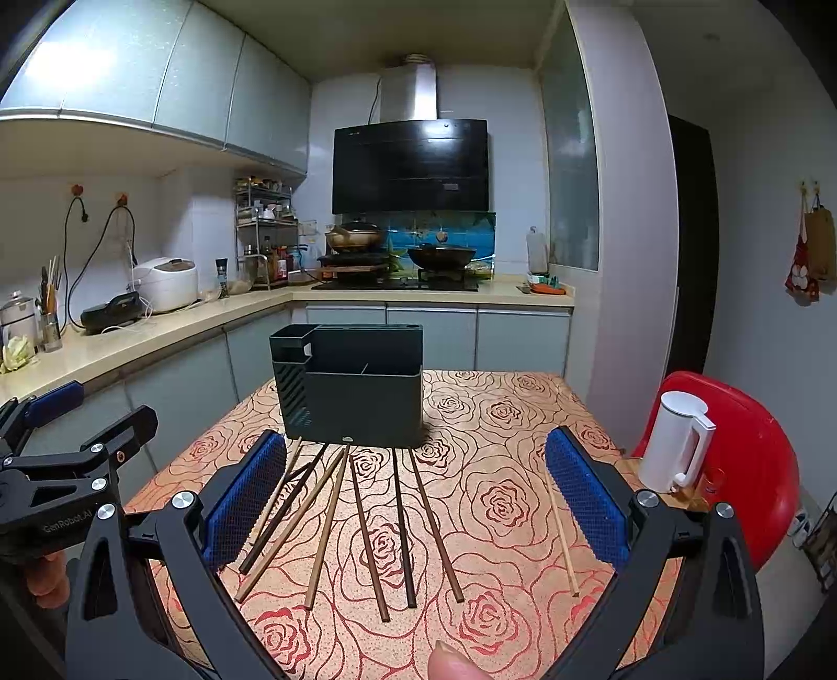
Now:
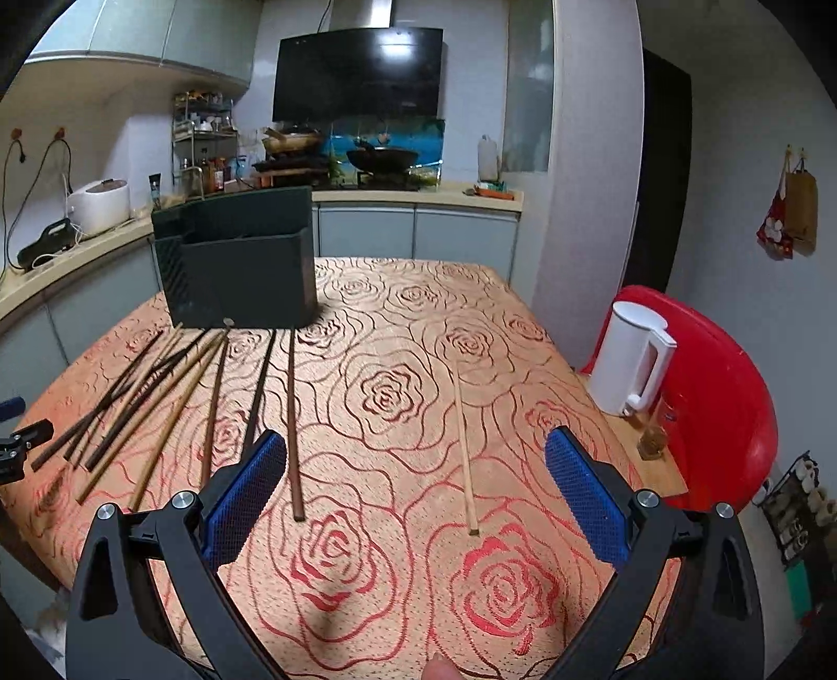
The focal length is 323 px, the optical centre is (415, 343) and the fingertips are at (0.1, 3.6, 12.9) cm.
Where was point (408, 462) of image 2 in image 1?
[527, 554]
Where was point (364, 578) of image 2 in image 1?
[511, 631]
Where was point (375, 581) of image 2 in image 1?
[518, 632]
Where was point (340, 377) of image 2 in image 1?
[463, 493]
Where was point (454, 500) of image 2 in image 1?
[560, 576]
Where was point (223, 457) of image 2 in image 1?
[385, 562]
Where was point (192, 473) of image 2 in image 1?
[360, 575]
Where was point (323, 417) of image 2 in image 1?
[459, 526]
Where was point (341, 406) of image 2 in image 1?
[470, 517]
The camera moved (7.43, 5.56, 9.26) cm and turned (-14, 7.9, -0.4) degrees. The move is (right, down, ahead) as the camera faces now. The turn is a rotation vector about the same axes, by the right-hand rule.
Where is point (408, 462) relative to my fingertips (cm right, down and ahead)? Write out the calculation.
Match in image 1: (527, 554)
Lens distortion: too large to triangulate
Estimated depth ≈ 21.3 cm
Right of the camera ≈ -0.5 cm
Down from the camera ≈ 8.3 cm
From the fingertips = (right, down, depth) - fingertips = (-0.5, 8.3, 21.3) - (0.1, 3.6, 12.9) = (-0.6, 4.7, 8.4) cm
If I closed now, would that point be between the fingertips? no
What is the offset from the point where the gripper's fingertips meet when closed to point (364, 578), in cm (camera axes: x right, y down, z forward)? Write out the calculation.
Match in image 1: (511, 631)
Lens distortion: too large to triangulate
Estimated depth ≈ 13.7 cm
Right of the camera ≈ -2.7 cm
Down from the camera ≈ 12.6 cm
From the fingertips = (right, down, depth) - fingertips = (-2.7, 12.6, 13.7) - (0.1, 3.6, 12.9) = (-2.8, 9.0, 0.8) cm
If I closed now, would that point be between the fingertips? no
